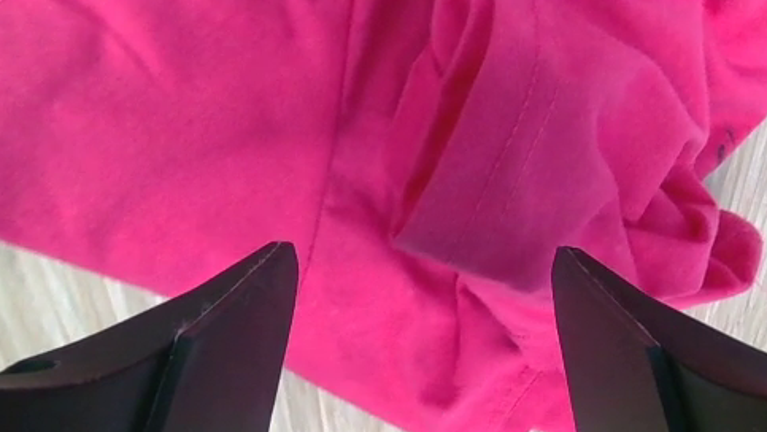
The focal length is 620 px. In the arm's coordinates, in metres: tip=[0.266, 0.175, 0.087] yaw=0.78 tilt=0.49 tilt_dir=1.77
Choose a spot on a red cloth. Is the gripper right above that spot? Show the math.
Red cloth: at (494, 75)
Where the gripper would land: (416, 251)
Offset right in the picture: about 0.022 m
Offset up in the picture: about 0.038 m
Picture right, in the arm's axes = (cos(yaw), sin(yaw)) = (cos(0.78), sin(0.78)) = (0.711, 0.703)
Picture up, in the arm's axes = (-sin(yaw), cos(yaw)) = (-0.703, 0.711)
Move = offset right * picture right + offset up * picture up = 0.022 * (0.711, 0.703) + 0.038 * (-0.703, 0.711) = (-0.011, 0.042) m
Target = tip + move = (0.266, 0.175) + (-0.011, 0.042) = (0.255, 0.217) m
Length of the move = sqrt((-0.011)^2 + 0.042^2) = 0.043 m
Lined up (within 0.02 m)? 0.043 >= 0.02, so no
